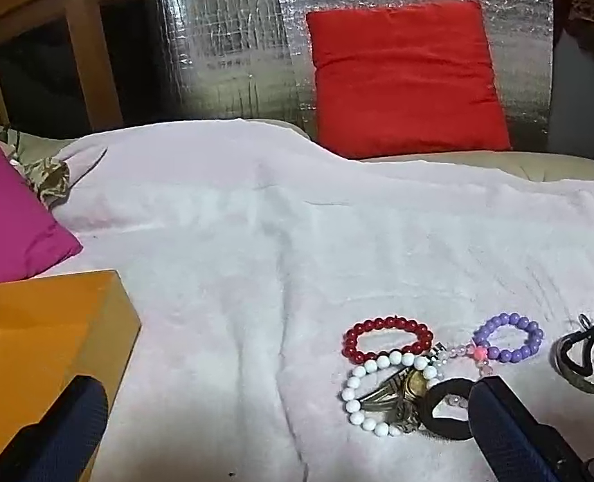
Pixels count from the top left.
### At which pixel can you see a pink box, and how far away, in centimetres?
I can't find the pink box in this picture.

### From where the camera is, is point (x=385, y=68) the more distant one compared to point (x=343, y=455)?
yes

### What distance separates point (x=283, y=297) from point (x=241, y=274)? A rough figure will do. Tell me briefly.
Somewhere around 6 cm.

### How distant is point (x=573, y=76) from the pale pink towel at (x=258, y=267)? A rough figure will do. Tell me briefly.
~99 cm

### Please report the distance between the lens and the red cushion at (x=407, y=77). A rough figure will do. Answer in a sentence.
It's 81 cm away.

